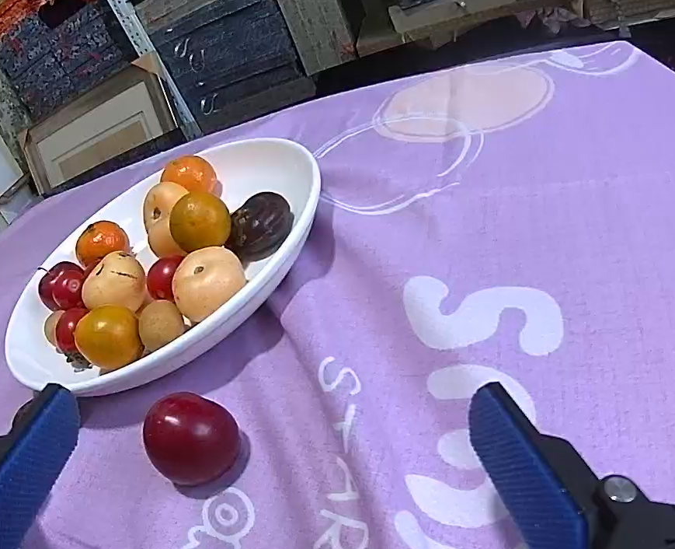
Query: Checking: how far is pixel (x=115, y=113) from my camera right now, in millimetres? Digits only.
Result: 1294
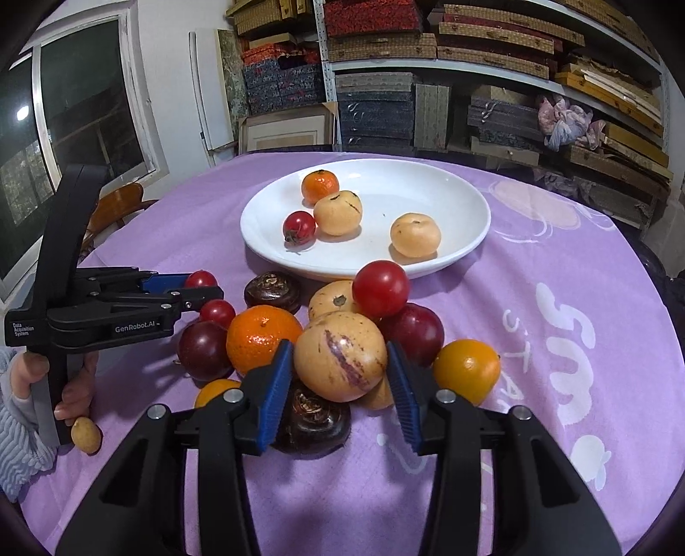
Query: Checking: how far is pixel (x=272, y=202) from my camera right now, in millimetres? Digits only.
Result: 301
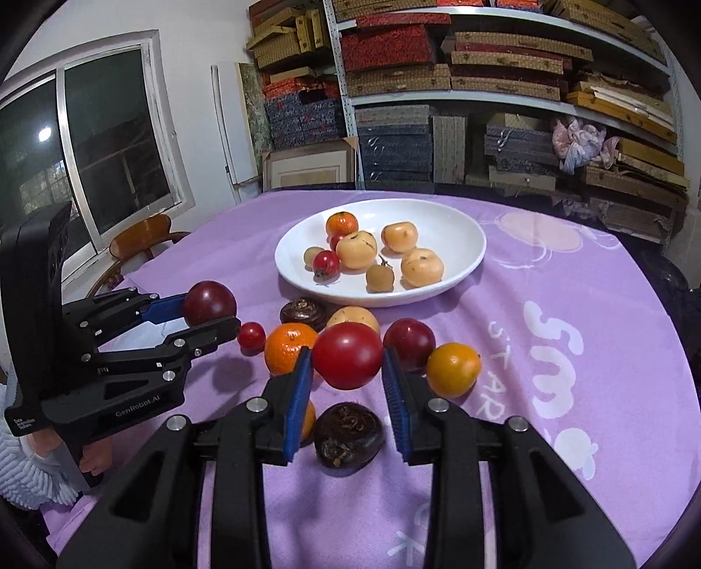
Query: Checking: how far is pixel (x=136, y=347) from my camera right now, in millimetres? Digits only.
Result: 259
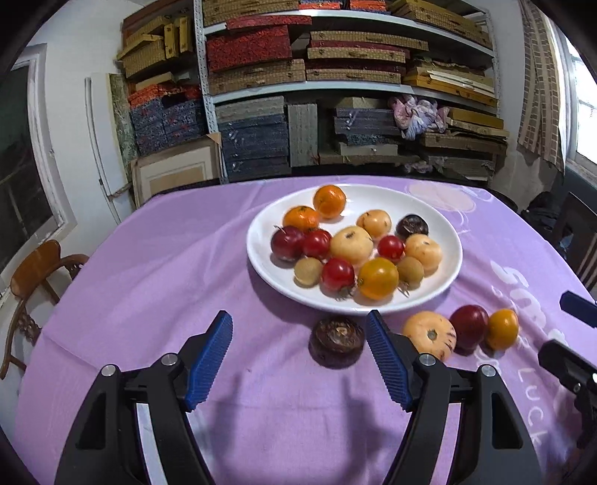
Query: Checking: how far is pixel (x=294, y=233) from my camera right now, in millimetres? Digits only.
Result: 242
